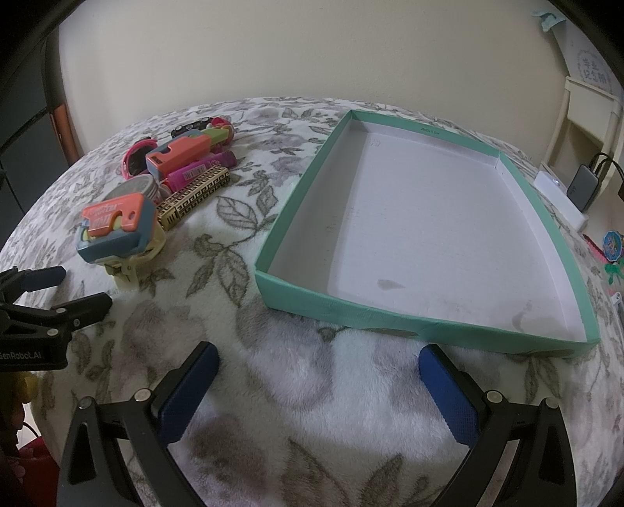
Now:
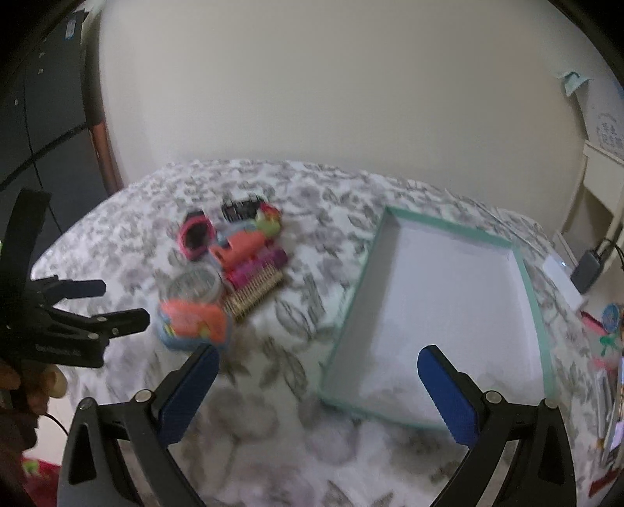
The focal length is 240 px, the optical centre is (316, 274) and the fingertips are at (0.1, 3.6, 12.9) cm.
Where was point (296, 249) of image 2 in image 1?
[248, 154]
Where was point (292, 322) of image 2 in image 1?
[236, 215]
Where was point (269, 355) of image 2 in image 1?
[202, 255]
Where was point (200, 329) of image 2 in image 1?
[114, 221]
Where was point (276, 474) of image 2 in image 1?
[207, 429]
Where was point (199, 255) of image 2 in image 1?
[139, 173]
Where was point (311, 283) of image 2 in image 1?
[263, 178]
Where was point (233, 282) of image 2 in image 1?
[169, 185]
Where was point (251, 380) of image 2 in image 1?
[176, 288]
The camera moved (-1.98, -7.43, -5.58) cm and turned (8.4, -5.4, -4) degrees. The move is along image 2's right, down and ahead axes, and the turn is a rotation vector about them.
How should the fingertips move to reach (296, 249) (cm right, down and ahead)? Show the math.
In image 1: (248, 154)
Lens distortion: too large to triangulate
Estimated depth ~ 33.4 cm
Right of the camera = (x - centre x) * depth / focal length = (296 - 316) * 33.4 / 240 = -2.8 cm
Down from the camera = (y - centre y) * depth / focal length = (249 - 274) * 33.4 / 240 = -3.5 cm
Offset = (right, down, depth) - fingertips = (-2.8, -3.5, 33.4) - (0.1, 3.6, 12.9) = (-2.9, -7.1, 20.5) cm
If I closed now, would that point be between the fingertips? no
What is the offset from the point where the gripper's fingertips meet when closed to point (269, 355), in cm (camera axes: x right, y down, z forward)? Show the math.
In image 1: (202, 255)
Lens distortion: too large to triangulate
Estimated depth ~ 22.1 cm
Right of the camera ~ -4.5 cm
Down from the camera ~ 7.9 cm
Offset = (right, down, depth) - fingertips = (-4.5, 7.9, 22.1) - (0.1, 3.6, 12.9) = (-4.6, 4.3, 9.2) cm
If I closed now, would that point be between the fingertips? no
